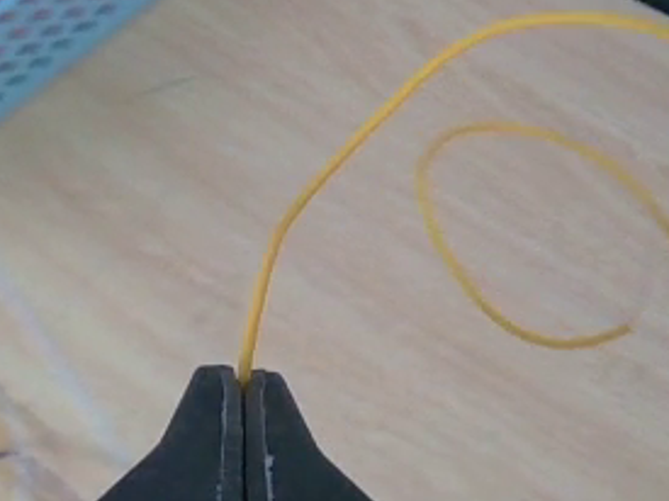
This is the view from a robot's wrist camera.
Prompt: In this picture, how far from the camera is point (10, 212)?
[A] 285 mm [B] 490 mm
Response: [B] 490 mm

Prompt: what is distance of point (594, 441) to the camera
[A] 716 mm [B] 426 mm [C] 253 mm
Response: [B] 426 mm

Prompt: Depth estimate for point (71, 424), please.
[A] 58 mm [B] 452 mm [C] 227 mm [D] 114 mm
Response: [B] 452 mm

Prompt: Calculate the distance from point (461, 42) to point (307, 173).
[A] 104 mm [B] 55 mm
Response: [A] 104 mm

